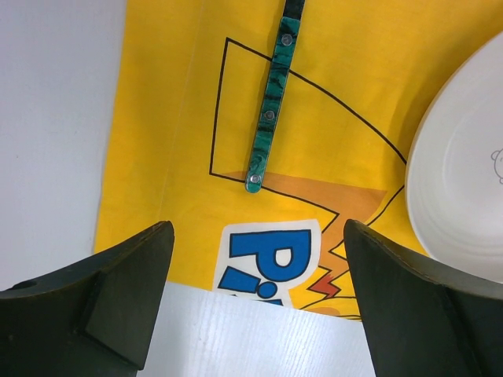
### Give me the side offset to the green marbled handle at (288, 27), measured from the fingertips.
Something like 1.8 cm right.

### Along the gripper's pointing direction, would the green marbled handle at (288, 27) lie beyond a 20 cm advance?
No

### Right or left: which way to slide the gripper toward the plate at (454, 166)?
Easy: right.

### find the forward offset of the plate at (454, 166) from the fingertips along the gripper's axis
The plate at (454, 166): 7.8 cm.

